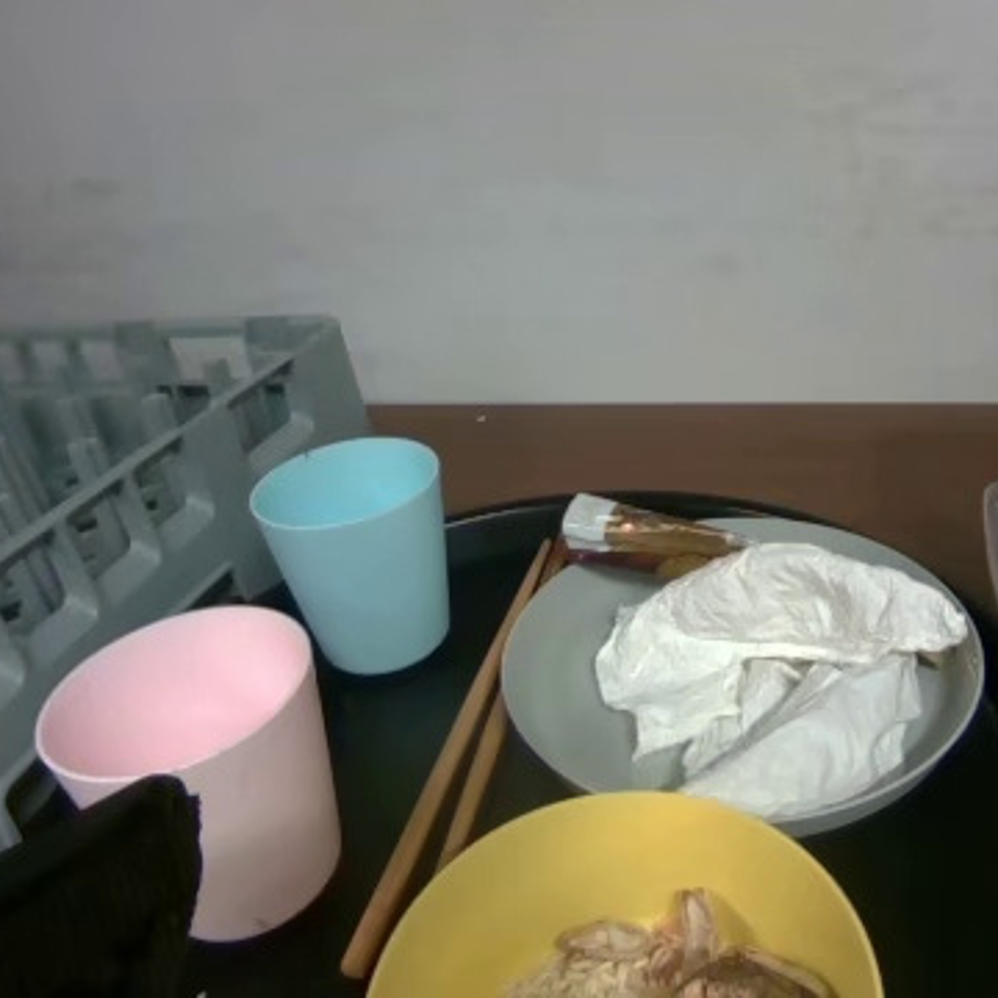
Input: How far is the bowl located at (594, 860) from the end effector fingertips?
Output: roughly 18.4 cm
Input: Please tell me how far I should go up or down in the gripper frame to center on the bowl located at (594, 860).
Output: down: 13.6 cm
